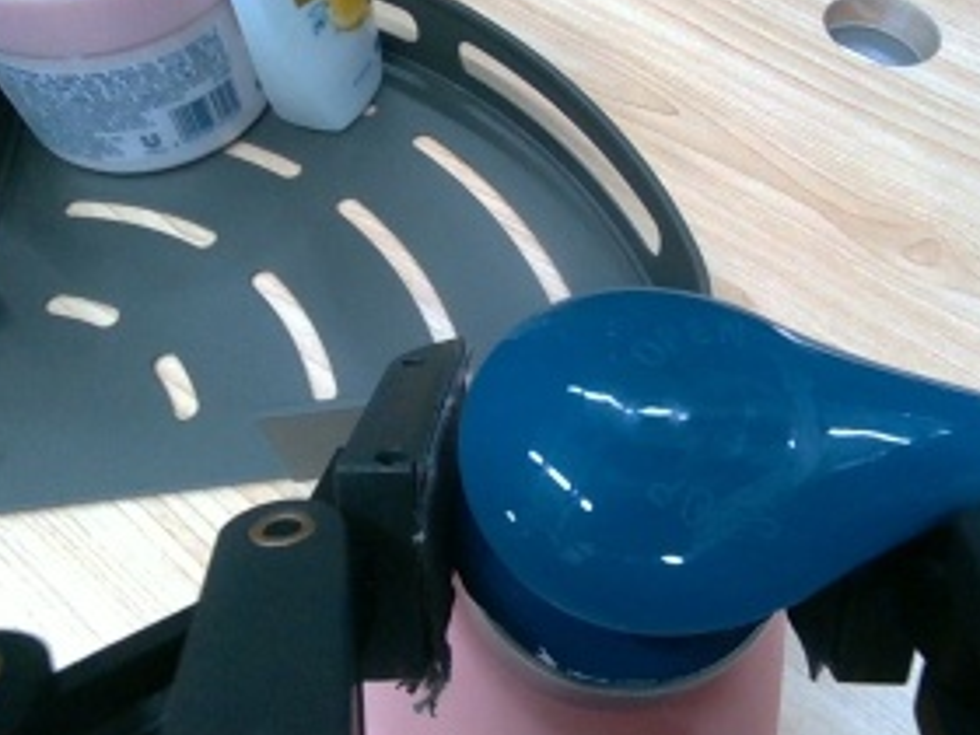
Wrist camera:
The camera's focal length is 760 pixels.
Operator: To grasp the teardrop-shaped blue cap at column 701, row 460, what opening width is needed? Give it in centimetres. Round it.
Robot: 4 cm
